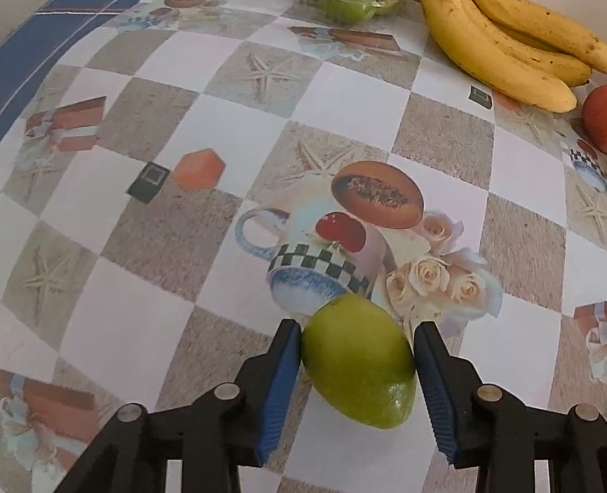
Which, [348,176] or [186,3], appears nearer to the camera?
[348,176]

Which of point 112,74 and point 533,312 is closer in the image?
point 533,312

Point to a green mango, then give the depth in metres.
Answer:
(358, 360), 0.110 metres

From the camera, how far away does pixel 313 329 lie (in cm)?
11.9

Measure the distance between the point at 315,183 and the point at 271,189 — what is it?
24 mm

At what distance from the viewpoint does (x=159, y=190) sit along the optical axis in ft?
0.59

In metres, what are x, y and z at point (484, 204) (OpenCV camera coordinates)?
(0.108, -0.025, 0.181)

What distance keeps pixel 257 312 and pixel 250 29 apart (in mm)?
224

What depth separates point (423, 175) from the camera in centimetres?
18.6

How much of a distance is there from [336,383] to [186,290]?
88 mm

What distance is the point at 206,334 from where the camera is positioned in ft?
0.50

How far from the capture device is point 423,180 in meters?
0.18

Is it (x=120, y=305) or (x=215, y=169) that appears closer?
(x=120, y=305)

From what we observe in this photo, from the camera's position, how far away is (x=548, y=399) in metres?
0.14

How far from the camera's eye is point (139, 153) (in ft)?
0.62

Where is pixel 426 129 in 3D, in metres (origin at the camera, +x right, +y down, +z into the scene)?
(0.078, -0.077, 0.199)

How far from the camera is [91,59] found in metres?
0.22

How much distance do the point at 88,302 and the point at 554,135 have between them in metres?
0.35
